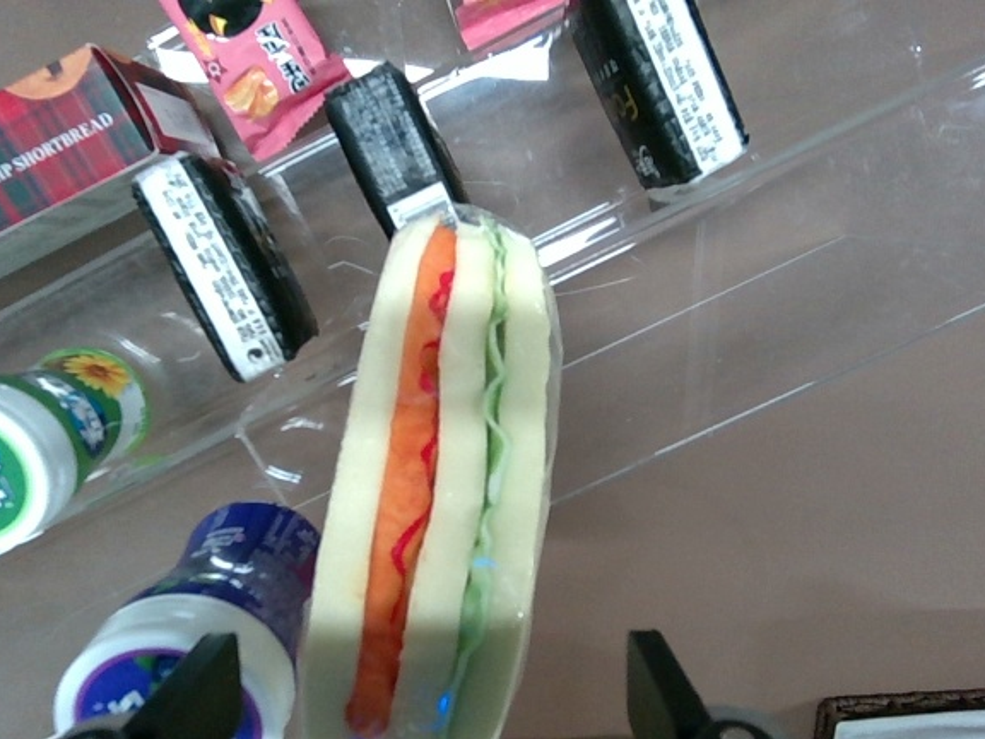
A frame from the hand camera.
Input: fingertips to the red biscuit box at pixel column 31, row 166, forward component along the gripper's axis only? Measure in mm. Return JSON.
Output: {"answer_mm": 98}
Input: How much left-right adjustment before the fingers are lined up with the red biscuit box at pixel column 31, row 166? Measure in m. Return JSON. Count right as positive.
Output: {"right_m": -0.154}
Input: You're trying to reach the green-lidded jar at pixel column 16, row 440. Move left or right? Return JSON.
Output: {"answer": "left"}
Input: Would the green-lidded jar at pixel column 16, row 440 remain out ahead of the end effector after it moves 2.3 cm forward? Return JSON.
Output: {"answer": true}
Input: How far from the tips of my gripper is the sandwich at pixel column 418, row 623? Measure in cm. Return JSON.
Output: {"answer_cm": 0.9}
